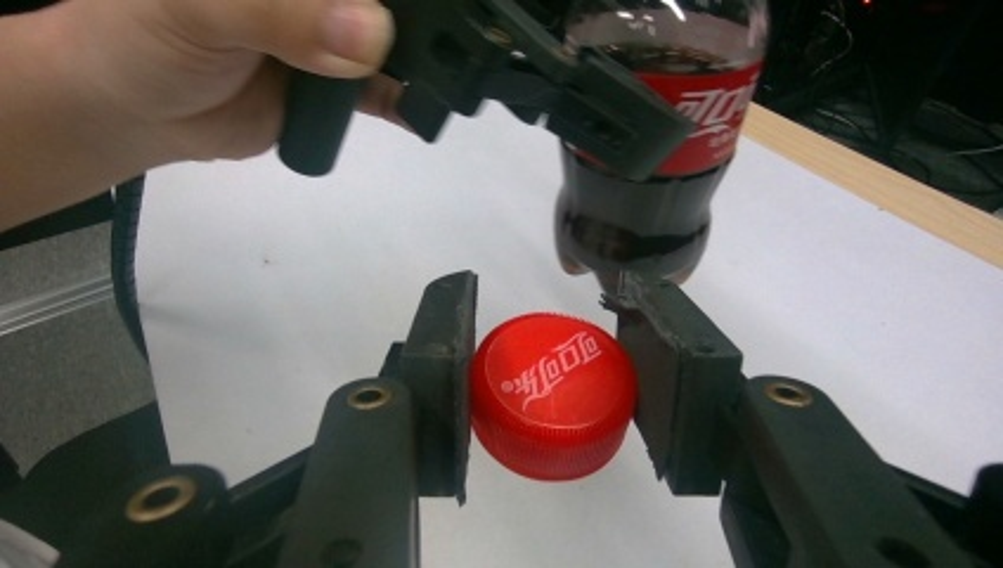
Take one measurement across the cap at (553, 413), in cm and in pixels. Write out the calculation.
Actual size ~ 2.9 cm
Endpoints: (553, 313), (553, 481)
Size in the image = 481 - 313 = 168 px
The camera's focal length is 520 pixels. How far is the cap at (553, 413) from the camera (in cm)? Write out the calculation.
Depth = focal length * actual size / size in the image = 520 * 2.9 / 168 = 9.0 cm
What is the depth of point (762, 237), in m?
0.37
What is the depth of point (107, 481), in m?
0.33
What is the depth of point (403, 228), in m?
0.38
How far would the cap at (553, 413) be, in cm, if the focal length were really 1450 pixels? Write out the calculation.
Depth = focal length * actual size / size in the image = 1450 * 2.9 / 168 = 25.0 cm
